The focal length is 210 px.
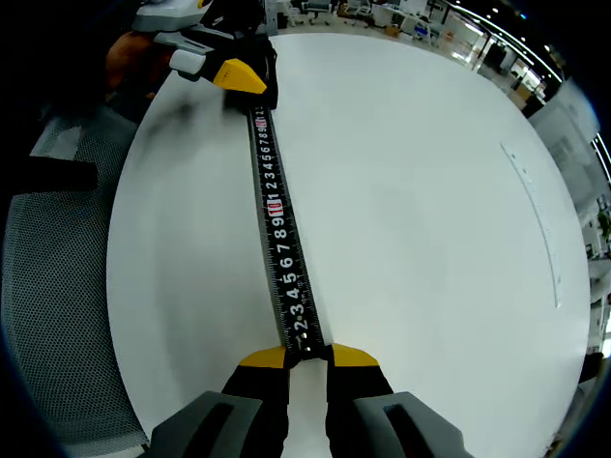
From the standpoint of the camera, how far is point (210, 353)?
0.388 ft

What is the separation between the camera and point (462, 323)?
125mm

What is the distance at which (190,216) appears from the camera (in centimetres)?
15.6

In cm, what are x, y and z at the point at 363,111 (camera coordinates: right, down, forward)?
(6.5, -13.7, 20.2)

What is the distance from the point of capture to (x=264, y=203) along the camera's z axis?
0.134m

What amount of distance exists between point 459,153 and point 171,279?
33.4 cm

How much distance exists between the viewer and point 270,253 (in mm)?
120

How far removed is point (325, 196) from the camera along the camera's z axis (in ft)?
0.529

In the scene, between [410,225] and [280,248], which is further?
[410,225]

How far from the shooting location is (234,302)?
13.2cm

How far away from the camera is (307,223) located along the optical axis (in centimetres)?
15.3

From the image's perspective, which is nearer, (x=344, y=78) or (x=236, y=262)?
(x=236, y=262)

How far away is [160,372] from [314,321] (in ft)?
0.479

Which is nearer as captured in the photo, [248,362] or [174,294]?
[248,362]

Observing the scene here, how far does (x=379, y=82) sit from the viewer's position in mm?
233

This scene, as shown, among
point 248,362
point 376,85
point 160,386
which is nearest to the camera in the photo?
point 248,362

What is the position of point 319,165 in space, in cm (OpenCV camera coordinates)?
(1.2, -5.5, 17.2)

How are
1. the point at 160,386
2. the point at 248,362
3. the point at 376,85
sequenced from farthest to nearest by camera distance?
the point at 376,85
the point at 160,386
the point at 248,362

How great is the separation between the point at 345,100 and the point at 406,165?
11.0cm

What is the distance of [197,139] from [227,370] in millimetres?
224

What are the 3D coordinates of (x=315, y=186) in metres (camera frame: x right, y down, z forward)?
(0.008, -0.034, 0.164)

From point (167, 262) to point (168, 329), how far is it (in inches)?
2.18

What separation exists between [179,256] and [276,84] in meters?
0.193
